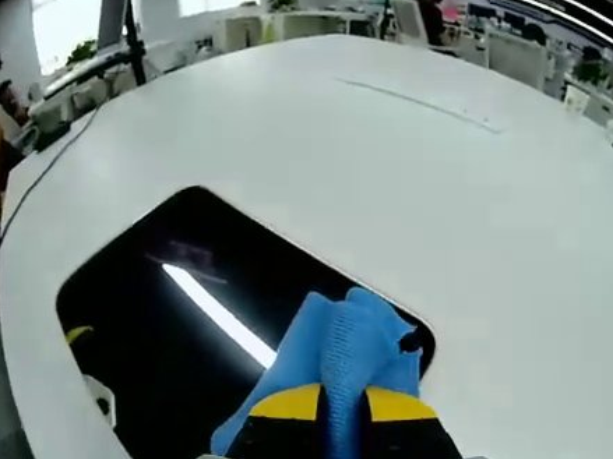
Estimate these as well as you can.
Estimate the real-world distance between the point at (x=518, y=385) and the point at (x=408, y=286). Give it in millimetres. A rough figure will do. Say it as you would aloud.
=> Ninety-two millimetres.
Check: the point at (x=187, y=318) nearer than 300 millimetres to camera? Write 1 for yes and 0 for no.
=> 1
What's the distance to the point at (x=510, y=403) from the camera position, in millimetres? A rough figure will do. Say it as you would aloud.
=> One hundred eight millimetres.
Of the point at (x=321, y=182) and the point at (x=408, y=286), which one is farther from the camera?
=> The point at (x=321, y=182).
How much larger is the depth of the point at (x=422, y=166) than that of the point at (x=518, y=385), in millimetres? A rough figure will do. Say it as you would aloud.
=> One hundred forty-eight millimetres.
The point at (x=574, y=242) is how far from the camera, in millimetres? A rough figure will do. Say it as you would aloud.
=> One hundred eighty-nine millimetres.
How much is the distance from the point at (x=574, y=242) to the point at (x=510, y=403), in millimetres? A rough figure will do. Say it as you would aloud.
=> One hundred eighty-three millimetres.
